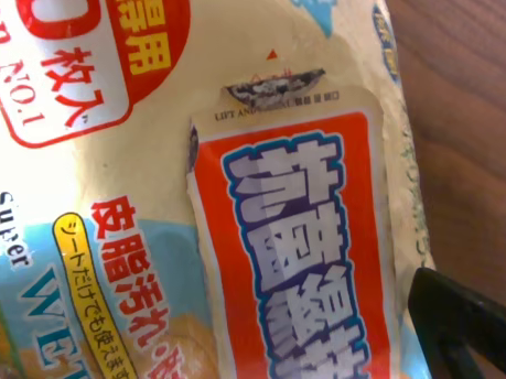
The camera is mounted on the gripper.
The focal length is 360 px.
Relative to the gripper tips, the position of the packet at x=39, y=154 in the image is higher.
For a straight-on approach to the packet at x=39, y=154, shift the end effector 0.031 metres to the left and 0.049 metres up.
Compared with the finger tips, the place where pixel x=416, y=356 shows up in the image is lower.
